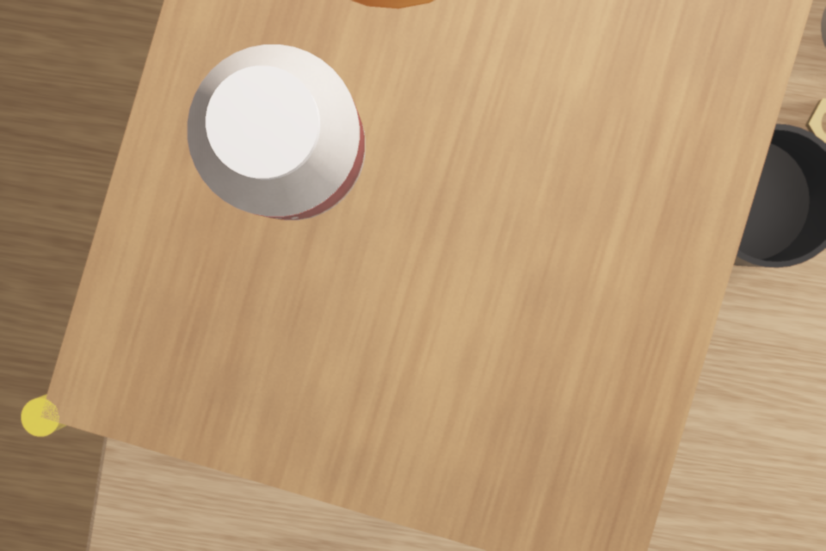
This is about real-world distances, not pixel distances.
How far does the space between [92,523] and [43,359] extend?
3.068 ft

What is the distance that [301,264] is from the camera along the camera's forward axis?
31.29 inches

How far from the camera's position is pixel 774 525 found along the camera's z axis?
1282mm

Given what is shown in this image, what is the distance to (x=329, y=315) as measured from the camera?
0.795m

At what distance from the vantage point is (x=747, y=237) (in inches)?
50.27

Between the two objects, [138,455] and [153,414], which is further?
[138,455]

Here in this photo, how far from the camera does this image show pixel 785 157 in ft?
4.188

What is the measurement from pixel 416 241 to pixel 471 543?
3.97 inches

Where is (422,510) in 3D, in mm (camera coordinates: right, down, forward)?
(3, 77, 795)

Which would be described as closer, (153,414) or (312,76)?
(312,76)

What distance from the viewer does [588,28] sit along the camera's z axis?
794 millimetres

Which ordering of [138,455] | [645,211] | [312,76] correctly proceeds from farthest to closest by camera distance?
[138,455] > [645,211] > [312,76]

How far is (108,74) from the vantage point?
2.200 metres

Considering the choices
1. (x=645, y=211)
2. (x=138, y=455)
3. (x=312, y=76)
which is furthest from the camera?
(x=138, y=455)

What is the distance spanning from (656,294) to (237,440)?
0.146m

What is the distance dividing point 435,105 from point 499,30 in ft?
0.106

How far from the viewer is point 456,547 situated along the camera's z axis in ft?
4.209

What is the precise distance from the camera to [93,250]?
79.5 cm

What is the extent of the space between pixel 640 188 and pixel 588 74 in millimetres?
41

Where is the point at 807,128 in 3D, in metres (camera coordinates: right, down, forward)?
(0.208, -0.078, 1.279)

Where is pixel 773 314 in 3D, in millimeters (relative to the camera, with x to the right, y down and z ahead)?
(191, 21, 1281)

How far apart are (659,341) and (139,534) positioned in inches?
21.67
